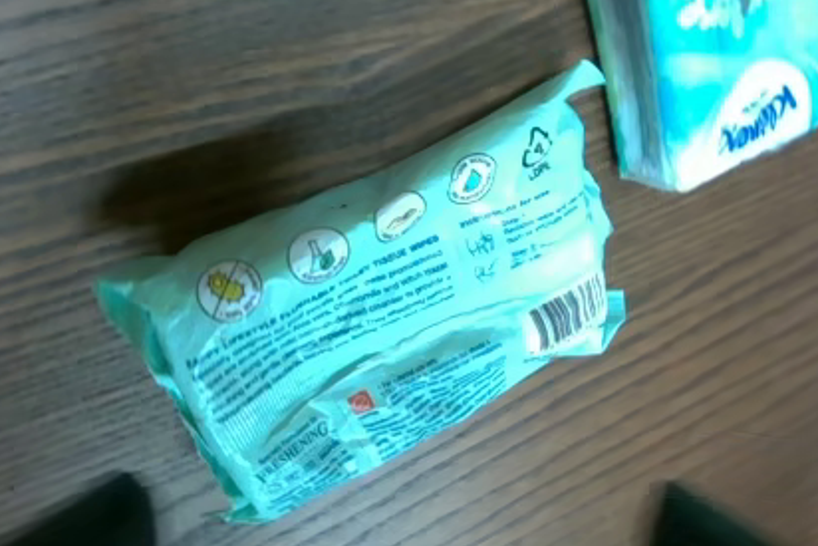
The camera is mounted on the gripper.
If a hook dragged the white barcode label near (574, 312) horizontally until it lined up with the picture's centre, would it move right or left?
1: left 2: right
1
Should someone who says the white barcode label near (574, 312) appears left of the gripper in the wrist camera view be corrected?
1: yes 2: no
1
